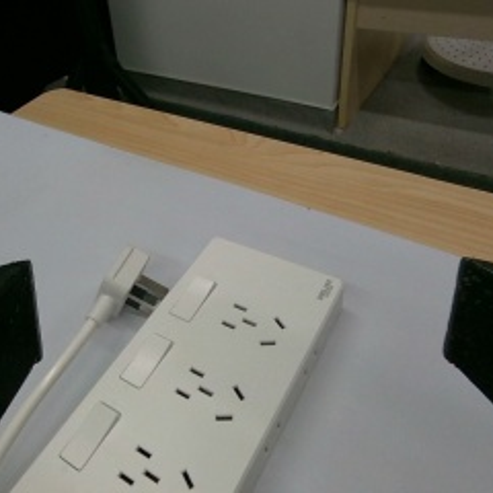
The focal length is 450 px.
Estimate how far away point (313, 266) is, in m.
0.291
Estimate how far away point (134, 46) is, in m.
1.683
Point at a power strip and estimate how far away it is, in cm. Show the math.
Pixel: (171, 428)
Edges: (127, 346), (266, 456)
Size in the image = sqrt((266 - 127)^2 + (456 - 346)^2) = 177 px
Physical size ≈ 8.7 cm
Depth = focal length * physical size / size in the image = 450 * 8.7 / 177 = 22.1 cm
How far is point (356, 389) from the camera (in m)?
0.230
